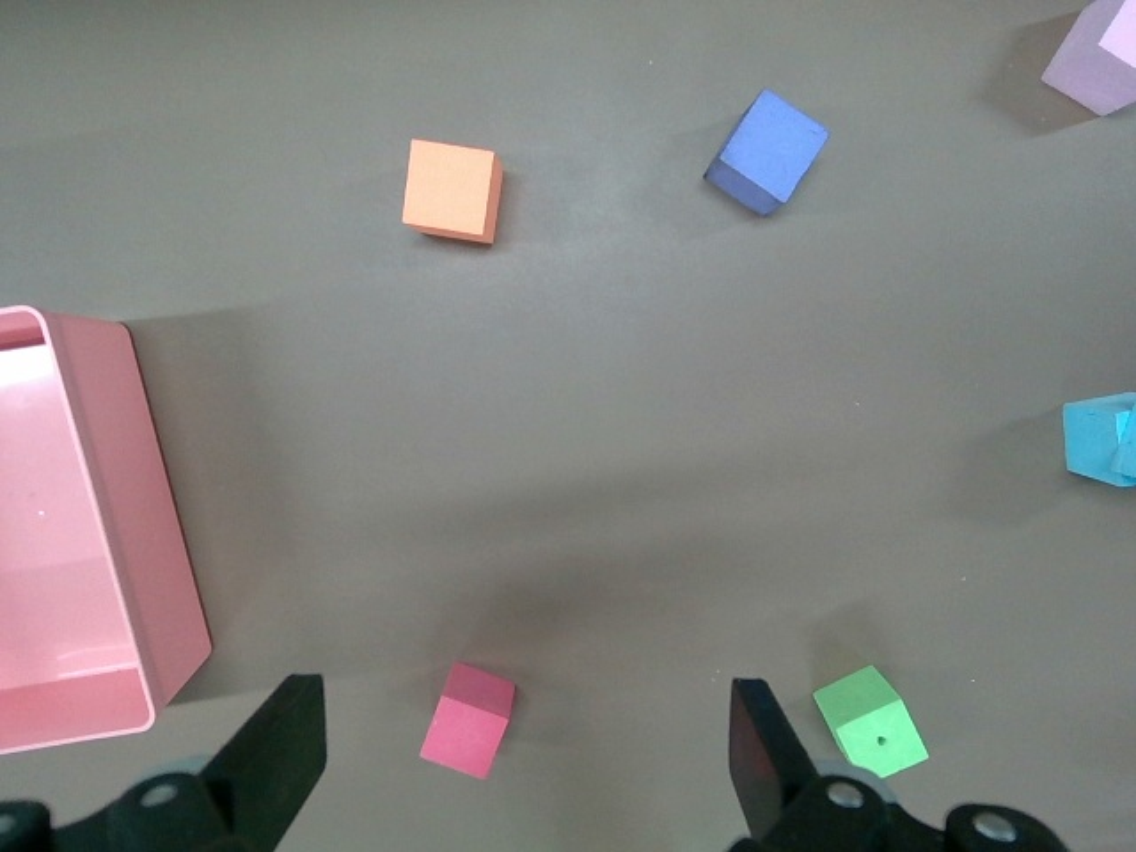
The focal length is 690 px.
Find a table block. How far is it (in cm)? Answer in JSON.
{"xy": [1090, 70], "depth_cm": 50.7}
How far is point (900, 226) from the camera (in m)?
0.556
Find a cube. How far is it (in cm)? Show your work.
Pixel: (474, 709)
Endpoints: (437, 709), (502, 732)
Size in the image = √((502 − 437)² + (732 − 709)²) = 69 px
Real size ≈ 5.7 cm
Depth = focal length × real size ÷ size in the image = 690 × 5.7 ÷ 69 = 57.0 cm
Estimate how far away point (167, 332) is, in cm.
57.2
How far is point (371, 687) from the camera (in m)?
0.619
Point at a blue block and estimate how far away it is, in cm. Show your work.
Pixel: (1097, 425)
Endpoints: (1099, 398), (1099, 480)
Size in the image = 480 − 398 = 82 px
Real size ≈ 6.6 cm
Depth = focal length × real size ÷ size in the image = 690 × 6.6 ÷ 82 = 55.5 cm
